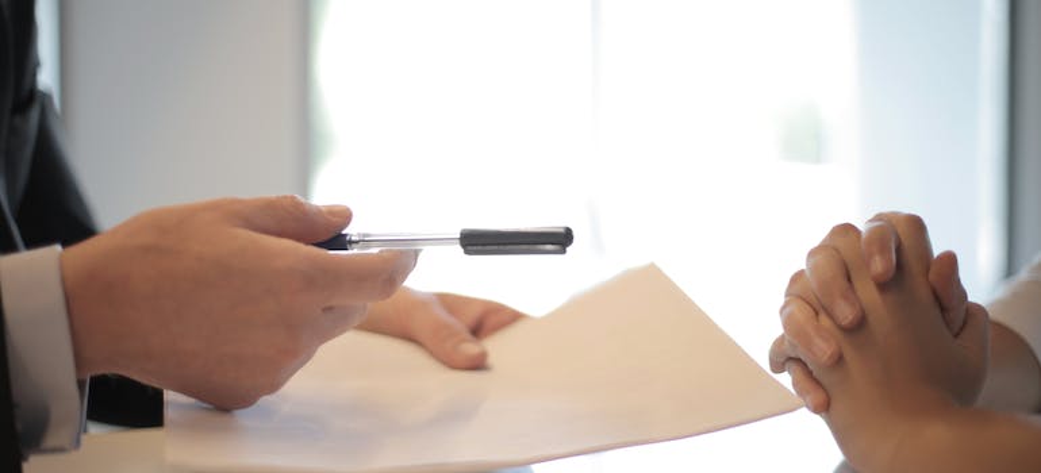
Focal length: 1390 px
For this image, determine the depth of the pen at [465, 241]. Measure in cm. No need to be exact.
approx. 68 cm
Give me the depth of the pen cap. Measure in cm. No need to be exact.
approx. 68 cm
Please estimate how far the spot at pixel [187, 325] lies from the pen cap at [517, 241]. Measure in cm. No need to be exact.
approx. 16 cm
